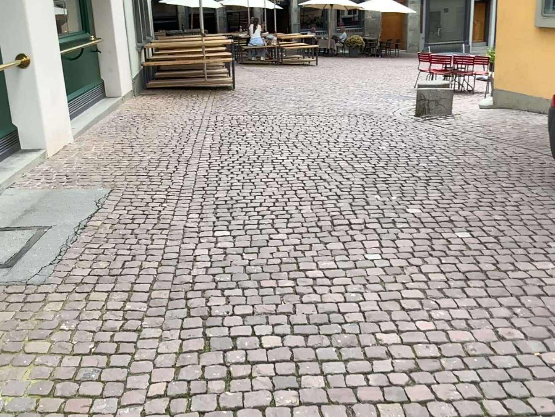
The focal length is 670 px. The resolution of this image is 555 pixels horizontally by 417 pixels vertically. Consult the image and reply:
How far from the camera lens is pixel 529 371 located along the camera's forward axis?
2.74m

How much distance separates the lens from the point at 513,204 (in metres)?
4.89

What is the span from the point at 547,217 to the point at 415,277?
1462mm

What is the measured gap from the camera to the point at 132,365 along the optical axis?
284 centimetres

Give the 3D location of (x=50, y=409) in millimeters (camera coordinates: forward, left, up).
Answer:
(2529, 871, -772)

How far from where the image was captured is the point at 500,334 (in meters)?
3.04

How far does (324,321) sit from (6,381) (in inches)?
56.6

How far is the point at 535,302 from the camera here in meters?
3.35

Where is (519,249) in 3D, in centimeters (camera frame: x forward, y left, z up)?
(406, -143, -24)

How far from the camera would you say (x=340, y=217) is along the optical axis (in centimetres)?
468

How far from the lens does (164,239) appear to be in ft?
14.2

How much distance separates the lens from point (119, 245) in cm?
421

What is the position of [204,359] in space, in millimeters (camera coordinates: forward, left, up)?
(2882, 314, -651)

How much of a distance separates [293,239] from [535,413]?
6.76 ft

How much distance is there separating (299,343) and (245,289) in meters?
0.65

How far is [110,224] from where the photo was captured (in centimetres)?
461
